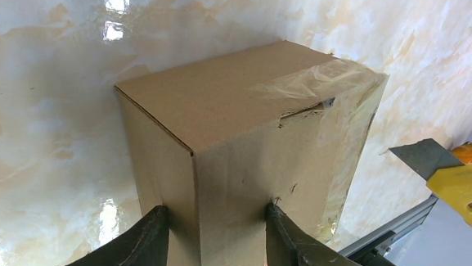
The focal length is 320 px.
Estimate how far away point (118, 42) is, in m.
0.123
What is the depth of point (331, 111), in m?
0.127
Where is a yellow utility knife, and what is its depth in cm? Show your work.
Pixel: (447, 176)
Opposite edges: (430, 188), (456, 158)
Apparent size = √((456 − 430)² + (188 − 158)²) = 40 px
True size ≈ 1.7 cm
Distance from the camera = focal length × true size ÷ apparent size = 320 × 1.7 ÷ 40 = 13.6 cm
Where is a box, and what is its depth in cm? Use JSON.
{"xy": [235, 133], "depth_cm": 10.2}
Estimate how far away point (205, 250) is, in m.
0.124
